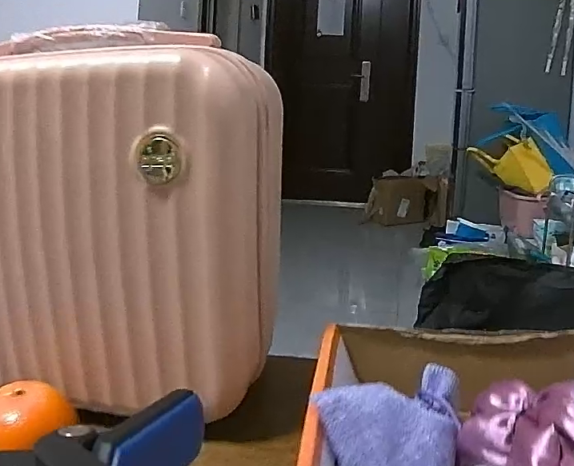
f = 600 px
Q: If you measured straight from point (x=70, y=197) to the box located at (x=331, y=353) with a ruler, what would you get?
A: distance from point (x=70, y=197) to the box located at (x=331, y=353) is roughly 0.18 m
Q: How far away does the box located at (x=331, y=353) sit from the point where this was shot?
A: In camera coordinates, the box located at (x=331, y=353) has a depth of 0.33 m.
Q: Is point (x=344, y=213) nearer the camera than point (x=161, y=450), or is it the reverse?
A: In this photo, of point (x=344, y=213) and point (x=161, y=450), the one closer to the camera is point (x=161, y=450).
